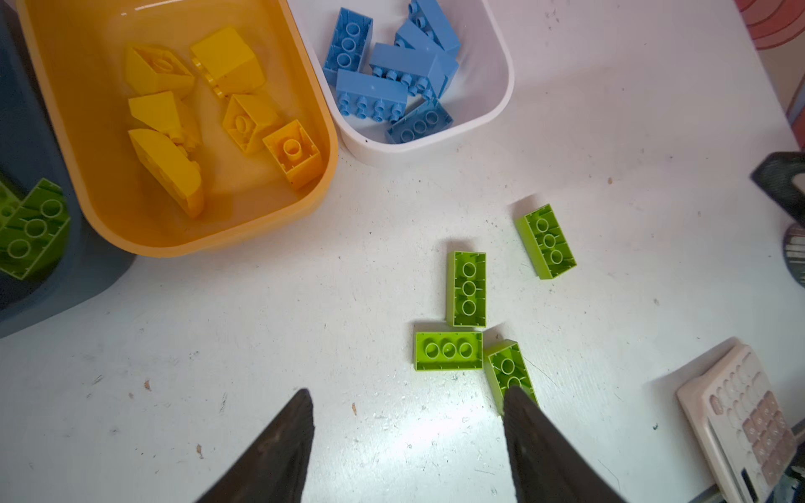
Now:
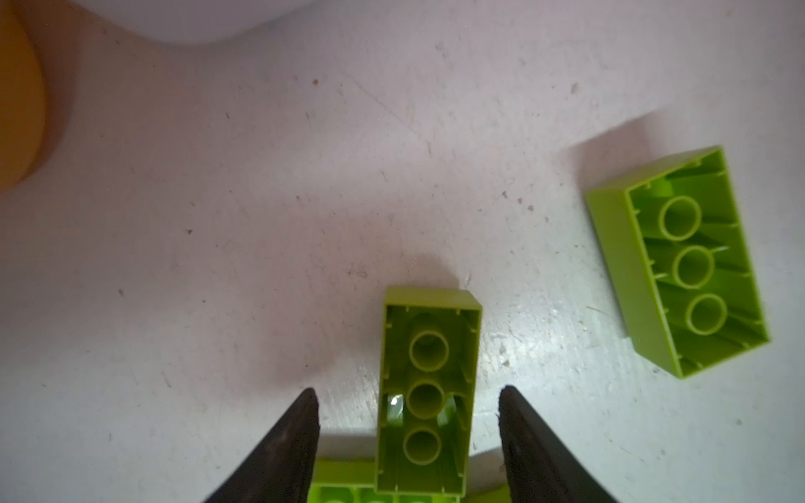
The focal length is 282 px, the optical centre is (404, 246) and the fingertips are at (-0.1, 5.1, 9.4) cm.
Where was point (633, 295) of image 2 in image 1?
[534, 253]
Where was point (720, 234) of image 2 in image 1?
[555, 231]
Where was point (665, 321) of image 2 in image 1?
[545, 262]
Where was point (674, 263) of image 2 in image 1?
[543, 240]
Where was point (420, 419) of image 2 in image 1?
[467, 296]
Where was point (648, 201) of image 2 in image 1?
[532, 220]
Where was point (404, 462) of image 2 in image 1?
[461, 316]
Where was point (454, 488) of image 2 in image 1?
[482, 323]
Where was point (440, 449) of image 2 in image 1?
[475, 309]
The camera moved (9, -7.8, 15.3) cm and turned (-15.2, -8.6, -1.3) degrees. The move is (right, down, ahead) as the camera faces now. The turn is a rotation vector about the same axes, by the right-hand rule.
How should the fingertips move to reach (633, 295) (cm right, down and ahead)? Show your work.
Same point in image 1: (534, 253)
Lens distortion: small
With the camera's turn undone = (534, 253) rotated by (15.2, 8.6, 1.3) degrees = (595, 178)
Parallax in y = 178 − 295 = -117 px
Pixels from centre = 178 − 246 = -68 px
Depth = (focal length × move down − pixels from centre × move ahead) / parallax = (282 × (-7.8) − (-68) × 15.3) / (-117) = (-2199.6 − (-1040.4)) / (-117) = -1159.2 / (-117) = 9.9 cm
Right of the camera = (x − centre x) × depth / focal length = (633 − 404) × 9.9 / 282 = 8.0 cm
Down from the camera = (y − centre y) × depth / focal length = (295 − 246) × 9.9 / 282 = 1.7 cm
Offset = (right, down, depth) − fingertips = (8.0, 1.7, 9.9) − (-0.1, 5.1, 9.4) = (8.1, -3.4, 0.5) cm
Between the fingers? no
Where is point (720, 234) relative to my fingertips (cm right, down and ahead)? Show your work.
Same point in image 1: (555, 231)
Lens distortion: small
With the camera's turn undone = (555, 231) rotated by (15.2, 8.6, 1.3) degrees = (626, 152)
Parallax in x = 626 − 720 = -94 px
Pixels from centre = 626 − 404 = 222 px
Depth = (focal length × move right − pixels from centre × move ahead) / parallax = (282 × 9 − 222 × 15.3) / (-94) = (2538 − 3396.6) / (-94) = -858.6 / (-94) = 9.1 cm
Right of the camera = (x − centre x) × depth / focal length = (720 − 404) × 9.1 / 282 = 10.2 cm
Down from the camera = (y − centre y) × depth / focal length = (234 − 246) × 9.1 / 282 = -0.4 cm
Offset = (right, down, depth) − fingertips = (10.2, -0.4, 9.1) − (-0.1, 5.1, 9.4) = (10.3, -5.5, -0.3) cm
Between the fingers? no
